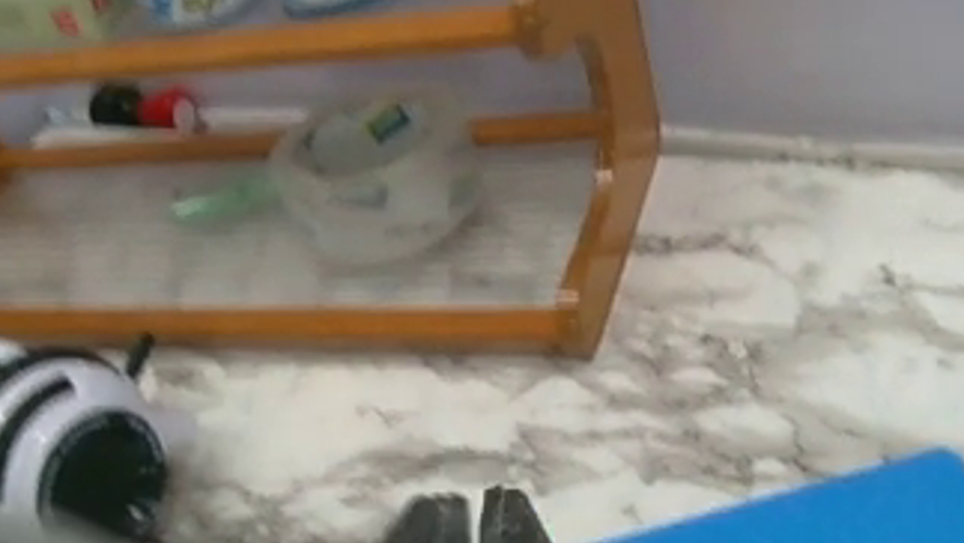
Quick check: how far is the white-and-black headphones at pixel (40, 434) from the tape roll at pixel (377, 180)? No need to be exact.
Answer:
Looks like 219 mm.
Determine whether the tape roll is wider than 45 mm. (Y/N)
Answer:
Y
Next: the white-and-black headphones at pixel (40, 434) or the tape roll, which is closer to the camera?
Answer:
The white-and-black headphones are nearer the lens.
